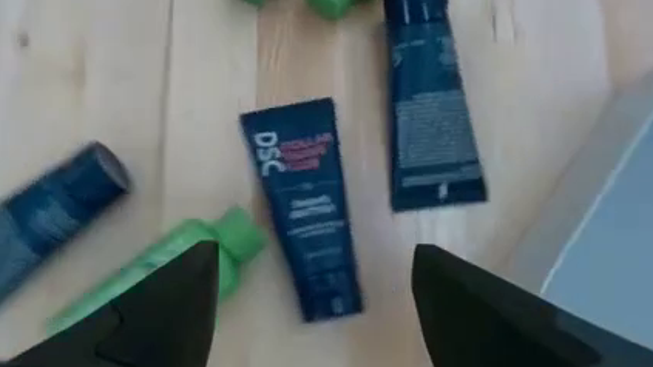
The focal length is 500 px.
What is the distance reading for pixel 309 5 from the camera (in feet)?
0.85

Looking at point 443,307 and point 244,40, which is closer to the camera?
point 443,307

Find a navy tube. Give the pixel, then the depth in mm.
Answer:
(298,205), 220 mm

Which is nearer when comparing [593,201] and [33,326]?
[593,201]

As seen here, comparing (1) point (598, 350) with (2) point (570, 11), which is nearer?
(1) point (598, 350)

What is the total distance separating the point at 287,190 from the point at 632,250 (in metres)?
0.16

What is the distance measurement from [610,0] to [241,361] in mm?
258

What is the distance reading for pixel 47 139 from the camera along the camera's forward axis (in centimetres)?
23.6

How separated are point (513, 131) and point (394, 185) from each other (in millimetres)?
66

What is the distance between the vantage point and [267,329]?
0.752ft

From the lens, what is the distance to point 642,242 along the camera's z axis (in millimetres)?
251

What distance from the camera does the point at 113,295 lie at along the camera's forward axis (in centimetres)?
20.1

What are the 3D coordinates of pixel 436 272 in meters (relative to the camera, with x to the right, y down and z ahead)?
(0.020, 0.016, 0.095)

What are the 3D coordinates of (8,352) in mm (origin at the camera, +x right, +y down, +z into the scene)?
(-146, 78, 217)

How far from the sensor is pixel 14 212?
8.19 inches

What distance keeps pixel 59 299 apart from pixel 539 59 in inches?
10.31

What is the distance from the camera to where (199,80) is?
24.8cm

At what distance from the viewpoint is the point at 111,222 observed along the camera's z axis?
0.23 meters
